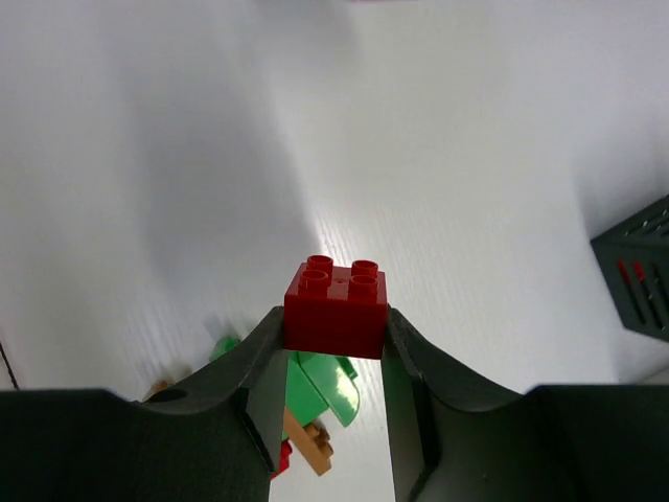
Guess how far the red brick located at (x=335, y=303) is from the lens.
~12.3 centimetres

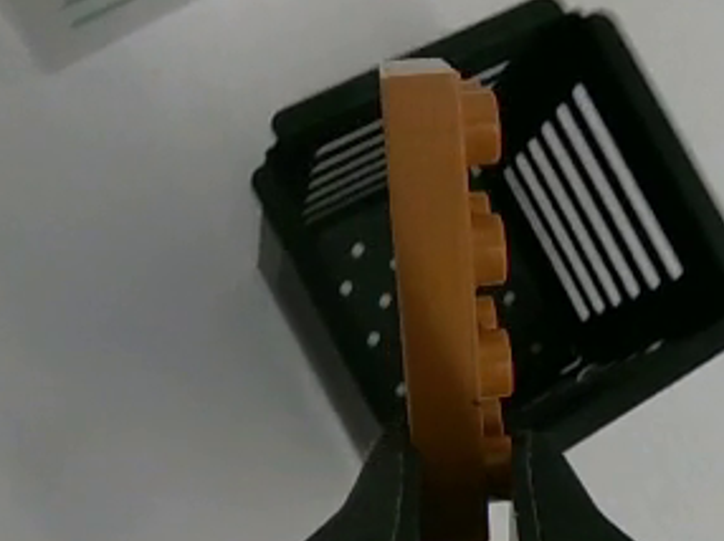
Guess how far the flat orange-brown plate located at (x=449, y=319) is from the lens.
~12.6 centimetres

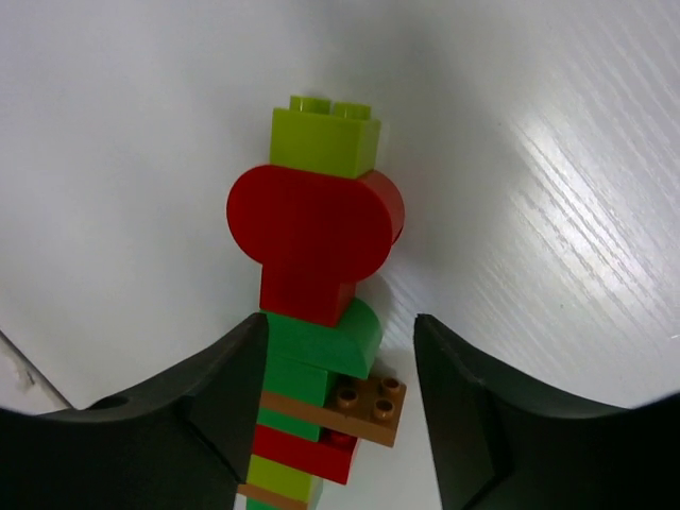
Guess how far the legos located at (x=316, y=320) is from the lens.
~16.1 centimetres

